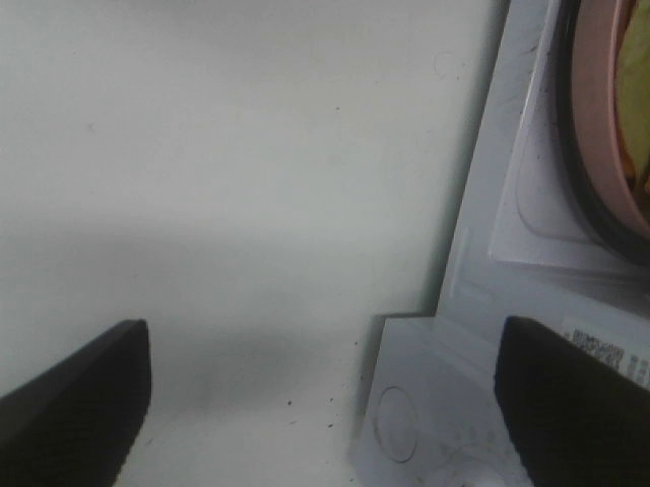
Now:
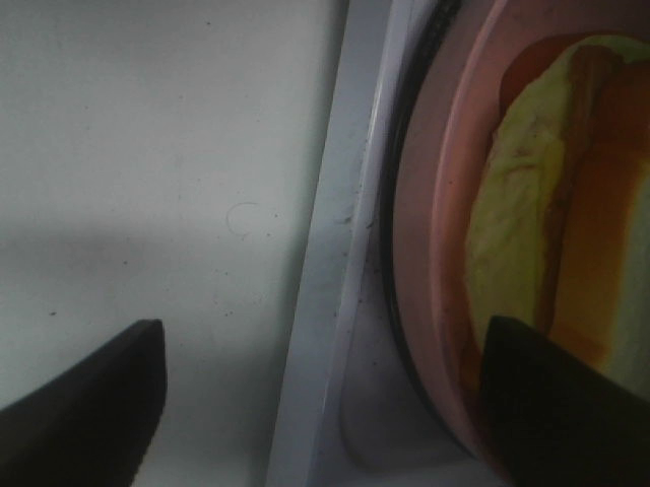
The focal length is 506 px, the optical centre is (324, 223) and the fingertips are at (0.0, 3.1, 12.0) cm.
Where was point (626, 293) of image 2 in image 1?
out of view
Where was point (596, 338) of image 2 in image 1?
out of view
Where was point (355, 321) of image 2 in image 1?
[533, 120]
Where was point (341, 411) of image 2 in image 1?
[516, 189]
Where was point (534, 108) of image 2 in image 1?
out of view
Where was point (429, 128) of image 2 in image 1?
out of view
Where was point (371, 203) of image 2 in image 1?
[550, 36]
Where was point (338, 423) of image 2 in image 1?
[515, 197]
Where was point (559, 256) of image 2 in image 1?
out of view
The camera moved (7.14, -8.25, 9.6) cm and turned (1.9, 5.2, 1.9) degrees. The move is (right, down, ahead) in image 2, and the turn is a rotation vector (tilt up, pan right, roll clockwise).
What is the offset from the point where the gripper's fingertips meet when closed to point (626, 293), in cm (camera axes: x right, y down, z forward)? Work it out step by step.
In image 1: out of view, so can't triangulate
Estimated depth ≈ 15.2 cm
Right of the camera ≈ 8.9 cm
Down from the camera ≈ 2.1 cm
Offset = (right, down, depth) − fingertips = (8.9, 2.1, 15.2) − (0.0, 3.1, 12.0) = (8.9, -1.0, 3.2) cm
Between the fingers? no
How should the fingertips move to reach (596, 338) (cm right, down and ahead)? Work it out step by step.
In image 1: out of view, so can't triangulate
Estimated depth ≈ 15.4 cm
Right of the camera = (x − centre x) × depth / focal length = (596 − 324) × 15.4 / 506 = 8.3 cm
Down from the camera = (y − centre y) × depth / focal length = (338 − 223) × 15.4 / 506 = 3.5 cm
Offset = (right, down, depth) − fingertips = (8.3, 3.5, 15.4) − (0.0, 3.1, 12.0) = (8.3, 0.4, 3.4) cm
Between the fingers? no
